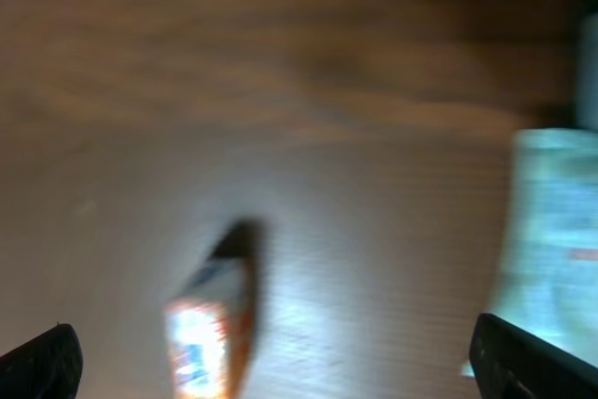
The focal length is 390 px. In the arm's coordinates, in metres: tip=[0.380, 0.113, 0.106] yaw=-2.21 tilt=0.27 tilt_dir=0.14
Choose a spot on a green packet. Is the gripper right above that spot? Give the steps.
Green packet: pixel (574, 294)
Where the gripper would land: (311, 229)
Offset right in the picture ≈ 0.115 m
Offset up in the picture ≈ -0.014 m
Picture right, in the arm's axes = (cos(yaw), sin(yaw)) = (cos(-2.21), sin(-2.21)) = (-0.597, -0.803)
Picture up, in the arm's axes = (-sin(yaw), cos(yaw)) = (0.803, -0.597)
Move = offset right × picture right + offset up × picture up = 0.115 × (-0.597, -0.803) + (-0.014) × (0.803, -0.597) = (-0.080, -0.084) m
New position = tip + move = (0.380, 0.113) + (-0.080, -0.084) = (0.300, 0.029) m
Length of the move = √((-0.080)² + (-0.084)²) = 0.116 m
Lined up (within 0.02 m)? 0.116 ≥ 0.02, so no
